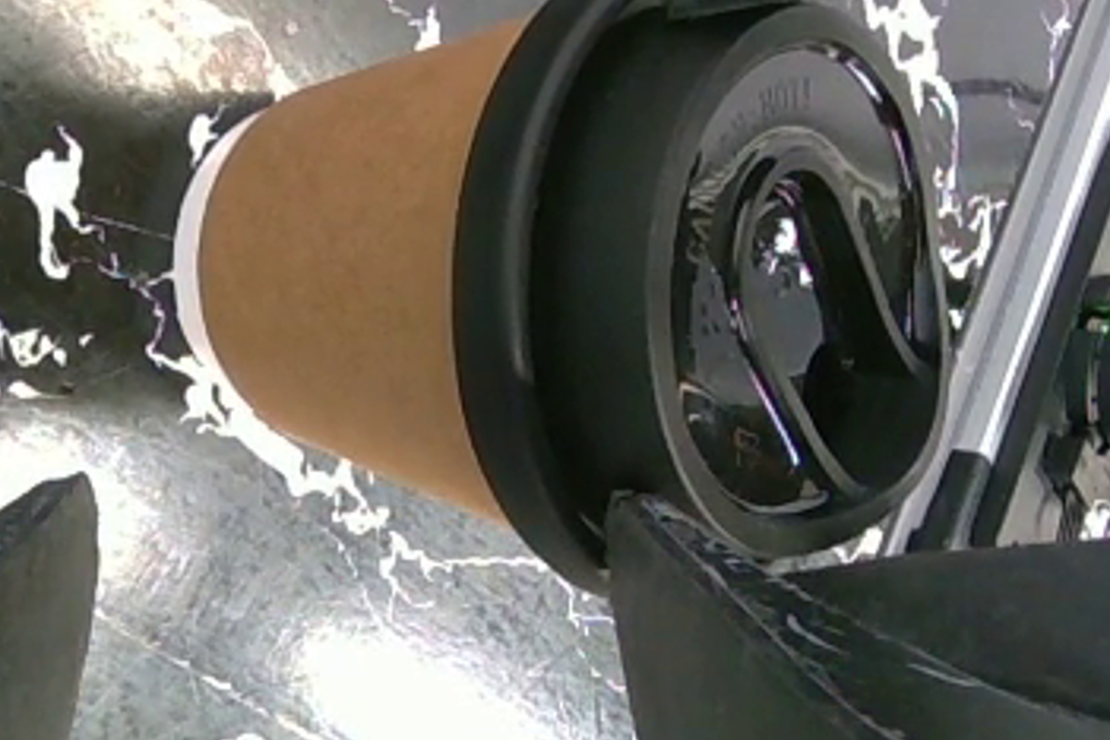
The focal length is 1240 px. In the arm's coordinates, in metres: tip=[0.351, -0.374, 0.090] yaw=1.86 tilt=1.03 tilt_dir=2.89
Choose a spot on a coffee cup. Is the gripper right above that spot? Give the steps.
Coffee cup: pixel (365, 302)
Spot straight below the gripper: (68, 456)
Offset right in the image ≈ 0.012 m
Offset up in the image ≈ 0.027 m
Image right, in the arm's axes = (cos(yaw), sin(yaw)) = (cos(1.86), sin(1.86)) = (-0.285, 0.958)
Image up, in the arm's axes = (-sin(yaw), cos(yaw)) = (-0.958, -0.285)
Move = offset right · image right + offset up · image up = 0.012 · (-0.285, 0.958) + 0.027 · (-0.958, -0.285) = (-0.029, 0.004) m
Goal = tip + move = (0.351, -0.374) + (-0.029, 0.004) = (0.322, -0.370) m
Length of the move = √((-0.029)² + 0.004²) = 0.029 m
Lined up (within 0.02 m)? 0.029 ≥ 0.02, so no
